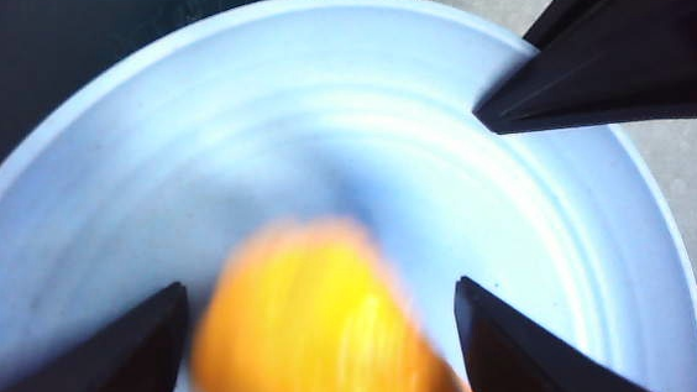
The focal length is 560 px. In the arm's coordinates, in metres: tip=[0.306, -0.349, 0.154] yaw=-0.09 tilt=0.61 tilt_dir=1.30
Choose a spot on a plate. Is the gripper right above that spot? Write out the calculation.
Plate: pixel (352, 99)
Where the gripper would land: (327, 295)
Offset right in the picture ≈ 0.008 m
Offset up in the picture ≈ 0.051 m
Picture right, in the arm's axes = (cos(yaw), sin(yaw)) = (cos(-0.09), sin(-0.09)) = (0.996, -0.090)
Picture up, in the arm's axes = (-sin(yaw), cos(yaw)) = (0.090, 0.996)
Move = offset right * picture right + offset up * picture up = 0.008 * (0.996, -0.090) + 0.051 * (0.090, 0.996) = (0.013, 0.050) m
Target = tip + move = (0.306, -0.349) + (0.013, 0.050) = (0.319, -0.299) m
Length of the move = sqrt(0.013^2 + 0.050^2) = 0.052 m
Lined up (within 0.02 m)? 0.052 >= 0.02, so no
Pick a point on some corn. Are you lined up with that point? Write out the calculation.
Corn: pixel (314, 346)
Where the gripper would land: (327, 295)
Offset right in the picture ≈ -0.005 m
Offset up in the picture ≈ -0.010 m
Picture right, in the arm's axes = (cos(yaw), sin(yaw)) = (cos(-0.09), sin(-0.09)) = (0.996, -0.090)
Picture up, in the arm's axes = (-sin(yaw), cos(yaw)) = (0.090, 0.996)
Move = offset right * picture right + offset up * picture up = -0.005 * (0.996, -0.090) + (-0.010) * (0.090, 0.996) = (-0.006, -0.010) m
Target = tip + move = (0.306, -0.349) + (-0.006, -0.010) = (0.300, -0.359) m
Length of the move = sqrt((-0.006)^2 + (-0.010)^2) = 0.012 m
Lined up (within 0.02 m)? 0.012 < 0.02, so yes
